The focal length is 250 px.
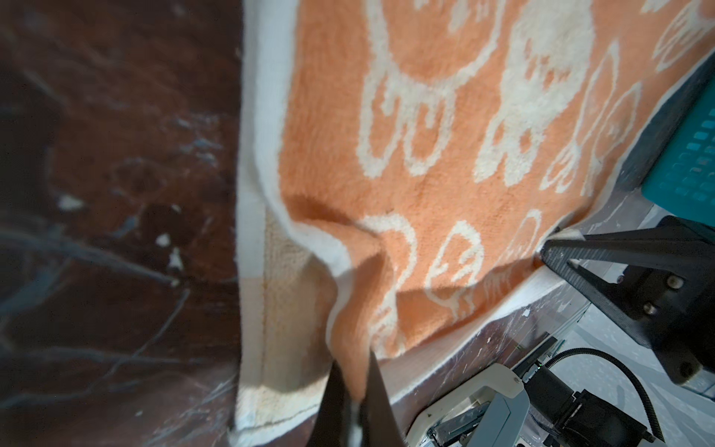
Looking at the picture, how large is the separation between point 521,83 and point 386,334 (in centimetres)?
10.5

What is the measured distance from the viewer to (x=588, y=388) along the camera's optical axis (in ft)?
2.02

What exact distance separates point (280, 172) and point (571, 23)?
0.358 feet

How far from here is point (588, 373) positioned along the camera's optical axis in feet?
2.02

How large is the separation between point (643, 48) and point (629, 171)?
0.612 ft

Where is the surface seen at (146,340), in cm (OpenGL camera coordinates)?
(-5.4, -2.8, -6.5)

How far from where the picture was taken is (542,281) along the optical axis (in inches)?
8.46

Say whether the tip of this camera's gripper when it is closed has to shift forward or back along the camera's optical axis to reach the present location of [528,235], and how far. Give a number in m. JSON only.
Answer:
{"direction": "forward", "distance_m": 0.066}

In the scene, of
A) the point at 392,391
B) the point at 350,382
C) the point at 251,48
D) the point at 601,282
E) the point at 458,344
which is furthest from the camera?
the point at 601,282

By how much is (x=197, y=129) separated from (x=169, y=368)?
64 mm

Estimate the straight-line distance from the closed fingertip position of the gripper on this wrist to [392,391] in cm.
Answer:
4.0

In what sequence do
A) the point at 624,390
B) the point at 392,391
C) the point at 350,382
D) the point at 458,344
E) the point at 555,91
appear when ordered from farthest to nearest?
the point at 624,390
the point at 458,344
the point at 392,391
the point at 555,91
the point at 350,382

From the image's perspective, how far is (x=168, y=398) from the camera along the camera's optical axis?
0.249 ft

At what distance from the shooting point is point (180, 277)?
6.2cm

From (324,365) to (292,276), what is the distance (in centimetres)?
4.9

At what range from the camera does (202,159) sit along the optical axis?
0.05 metres

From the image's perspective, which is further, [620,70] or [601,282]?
[601,282]

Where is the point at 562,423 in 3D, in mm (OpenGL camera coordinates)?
(306, -279, -371)

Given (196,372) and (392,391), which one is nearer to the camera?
(196,372)

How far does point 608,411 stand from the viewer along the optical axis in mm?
361

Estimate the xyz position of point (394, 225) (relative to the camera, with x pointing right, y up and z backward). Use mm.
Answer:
(13, -1, -88)

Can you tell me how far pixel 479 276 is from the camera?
0.15 m

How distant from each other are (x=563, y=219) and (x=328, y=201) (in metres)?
0.20

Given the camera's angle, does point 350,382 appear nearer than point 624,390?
Yes

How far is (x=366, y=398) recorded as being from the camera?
0.228ft

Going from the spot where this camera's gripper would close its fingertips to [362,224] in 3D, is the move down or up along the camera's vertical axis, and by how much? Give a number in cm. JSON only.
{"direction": "up", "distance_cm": 5.0}

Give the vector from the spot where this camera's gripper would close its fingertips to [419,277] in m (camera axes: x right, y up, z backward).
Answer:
(0.029, 0.028, -0.019)
